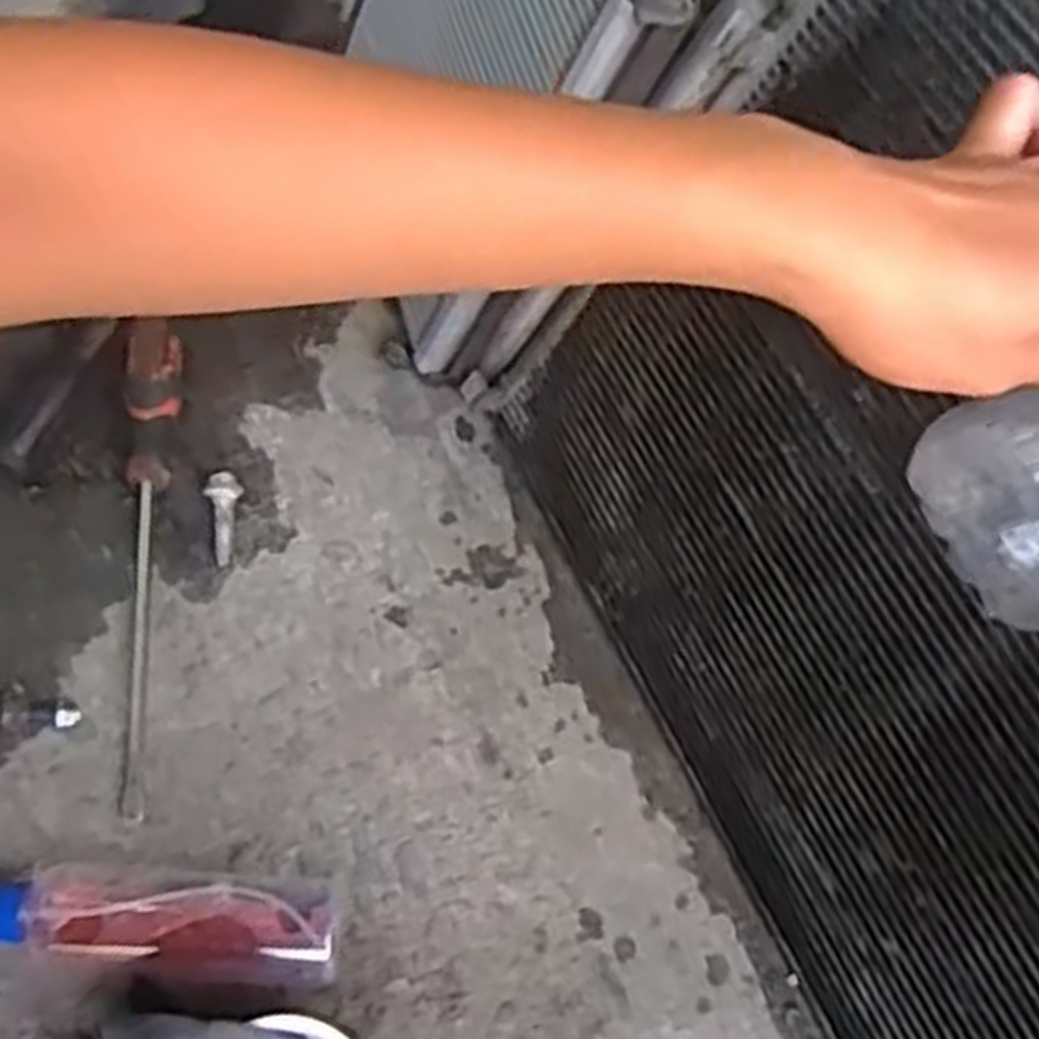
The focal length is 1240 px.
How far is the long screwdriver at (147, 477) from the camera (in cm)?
69.2
